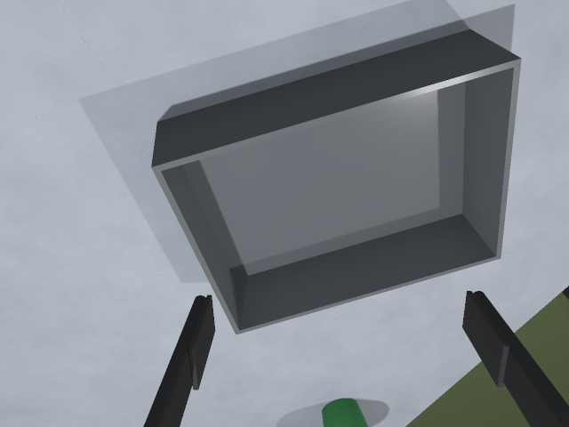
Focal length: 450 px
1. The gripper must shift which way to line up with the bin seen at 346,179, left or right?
Right.
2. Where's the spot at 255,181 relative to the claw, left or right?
Left.
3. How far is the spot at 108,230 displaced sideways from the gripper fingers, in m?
0.158 metres to the left.
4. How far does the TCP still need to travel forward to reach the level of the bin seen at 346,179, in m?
0.232 metres.
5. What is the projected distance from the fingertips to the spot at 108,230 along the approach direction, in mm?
210 millimetres.
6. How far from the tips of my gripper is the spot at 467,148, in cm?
26.7 centimetres.
